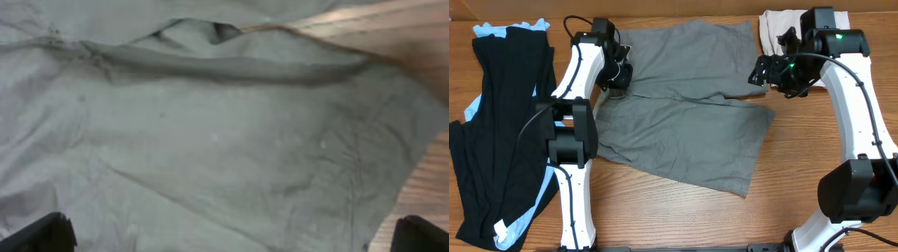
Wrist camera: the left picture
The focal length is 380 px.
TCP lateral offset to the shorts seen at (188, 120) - 0.036 meters left.
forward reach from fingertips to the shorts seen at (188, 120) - 0.202 meters.
